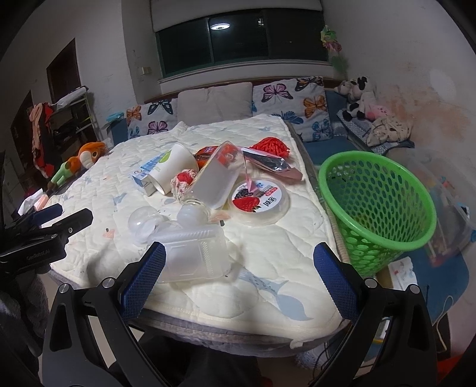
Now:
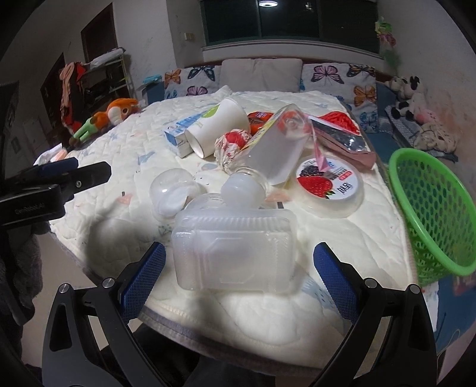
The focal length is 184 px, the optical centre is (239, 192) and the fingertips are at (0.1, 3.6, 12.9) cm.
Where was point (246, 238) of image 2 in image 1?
[189, 244]
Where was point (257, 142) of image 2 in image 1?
[198, 179]
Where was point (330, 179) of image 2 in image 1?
[257, 197]
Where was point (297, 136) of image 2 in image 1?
[233, 167]
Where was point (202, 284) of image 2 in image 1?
[169, 279]
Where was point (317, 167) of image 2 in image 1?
[247, 189]
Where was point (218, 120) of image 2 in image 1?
[171, 163]
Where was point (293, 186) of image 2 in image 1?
[230, 207]
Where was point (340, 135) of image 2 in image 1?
[269, 159]
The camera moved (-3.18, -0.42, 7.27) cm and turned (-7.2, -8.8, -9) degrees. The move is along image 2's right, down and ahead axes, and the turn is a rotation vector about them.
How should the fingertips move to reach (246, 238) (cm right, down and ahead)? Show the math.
Same point in image 1: (189, 244)
Lens distortion: too large to triangulate
Depth ~ 10.6 cm
Right of the camera = (x - centre x) * depth / focal length = (246 - 239) * 10.6 / 184 = 0.4 cm
Down from the camera = (y - centre y) * depth / focal length = (238 - 192) * 10.6 / 184 = 2.6 cm
From the fingertips = (right, down, depth) - fingertips = (0.4, 2.6, 10.6) - (0.1, 3.6, 12.9) = (0.3, -1.0, -2.3) cm
If I closed now, would that point be between the fingertips? maybe
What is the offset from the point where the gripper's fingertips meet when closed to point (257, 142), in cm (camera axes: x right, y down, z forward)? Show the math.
Same point in image 1: (198, 179)
Lens distortion: too large to triangulate
Depth ~ 17.7 cm
Right of the camera = (x - centre x) * depth / focal length = (257 - 239) * 17.7 / 184 = 1.7 cm
Down from the camera = (y - centre y) * depth / focal length = (142 - 192) * 17.7 / 184 = -4.8 cm
From the fingertips = (right, down, depth) - fingertips = (1.7, -4.8, 17.7) - (0.1, 3.6, 12.9) = (1.6, -8.4, 4.8) cm
If I closed now, would that point be between the fingertips? no
